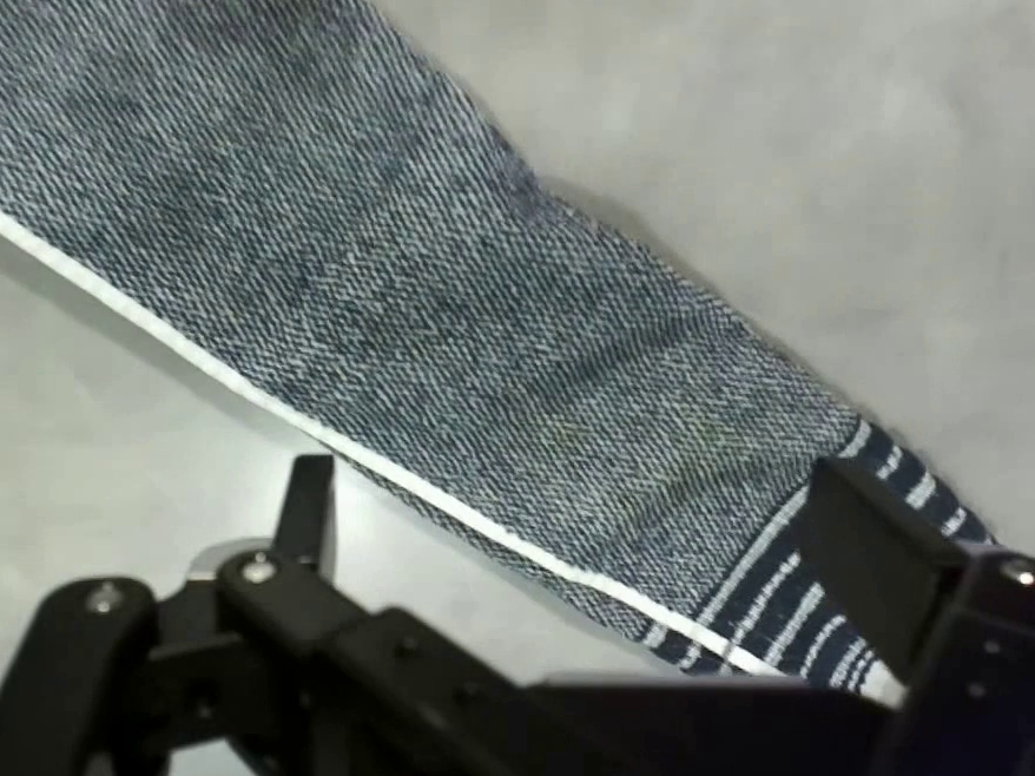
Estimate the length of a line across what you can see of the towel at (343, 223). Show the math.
Actual size ≈ 15.2 cm
Endpoints: (233, 390), (442, 74)
Size in the image = √((442 - 233)² + (390 - 74)²) = 379 px
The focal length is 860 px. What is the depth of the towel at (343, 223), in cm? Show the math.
Depth = focal length · actual size / size in the image = 860 · 15.2 / 379 = 34.5 cm
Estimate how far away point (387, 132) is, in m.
0.343
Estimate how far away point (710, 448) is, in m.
0.394
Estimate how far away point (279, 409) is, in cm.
36.1
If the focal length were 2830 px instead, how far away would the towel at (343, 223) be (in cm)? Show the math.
Depth = focal length · actual size / size in the image = 2830 · 15.2 / 379 = 113.5 cm
